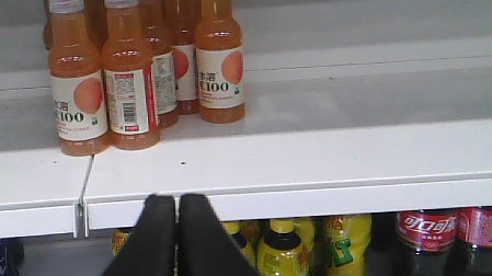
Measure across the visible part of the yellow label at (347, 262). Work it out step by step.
Real size ≈ 5.4 cm
Endpoints: (327, 262), (365, 262)
Apparent size = 365 - 327 = 38 px
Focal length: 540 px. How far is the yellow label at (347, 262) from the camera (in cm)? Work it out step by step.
Distance from the camera = focal length × real size / apparent size = 540 × 5.4 / 38 = 76.7 cm
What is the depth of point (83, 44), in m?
0.64
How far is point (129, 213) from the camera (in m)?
0.58
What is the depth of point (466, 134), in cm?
66.5
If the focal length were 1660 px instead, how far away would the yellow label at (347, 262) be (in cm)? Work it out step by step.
Distance from the camera = focal length × real size / apparent size = 1660 × 5.4 / 38 = 235.9 cm
